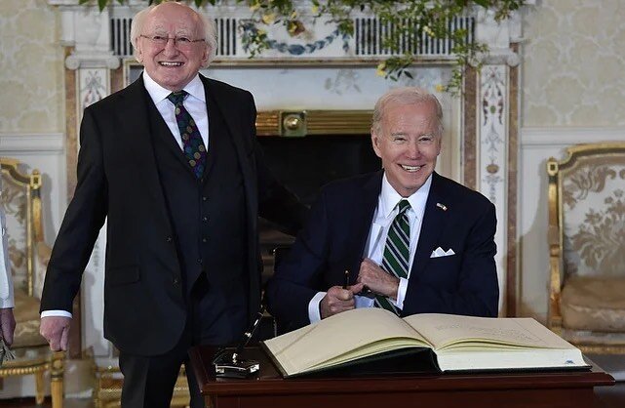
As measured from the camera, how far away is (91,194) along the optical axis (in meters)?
2.57

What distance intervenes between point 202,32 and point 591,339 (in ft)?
8.02

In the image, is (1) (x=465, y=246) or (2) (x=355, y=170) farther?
(2) (x=355, y=170)

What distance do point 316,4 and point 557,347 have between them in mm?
2901

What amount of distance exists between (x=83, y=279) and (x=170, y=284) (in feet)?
7.57

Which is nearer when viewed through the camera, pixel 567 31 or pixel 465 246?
pixel 465 246

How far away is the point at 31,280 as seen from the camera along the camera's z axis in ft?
15.1

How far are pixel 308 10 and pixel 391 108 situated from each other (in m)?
2.23

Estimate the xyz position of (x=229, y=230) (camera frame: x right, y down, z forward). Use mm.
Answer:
(-199, 64, 2615)

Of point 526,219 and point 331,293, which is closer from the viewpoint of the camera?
point 331,293

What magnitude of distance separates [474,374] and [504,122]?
9.82 feet

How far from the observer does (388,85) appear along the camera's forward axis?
16.4 feet

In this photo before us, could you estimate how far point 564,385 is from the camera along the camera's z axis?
193 centimetres

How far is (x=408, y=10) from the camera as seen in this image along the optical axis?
4.68 m

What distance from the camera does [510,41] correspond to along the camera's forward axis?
478 cm

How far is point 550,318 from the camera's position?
457cm

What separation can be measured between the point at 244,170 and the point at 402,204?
0.39 m

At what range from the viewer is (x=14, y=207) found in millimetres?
4621

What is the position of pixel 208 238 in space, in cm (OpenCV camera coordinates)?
(-25, 8, 258)

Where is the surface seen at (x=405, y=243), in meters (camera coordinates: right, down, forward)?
(0.22, 0.09, 2.60)

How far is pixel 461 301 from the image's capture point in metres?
2.50
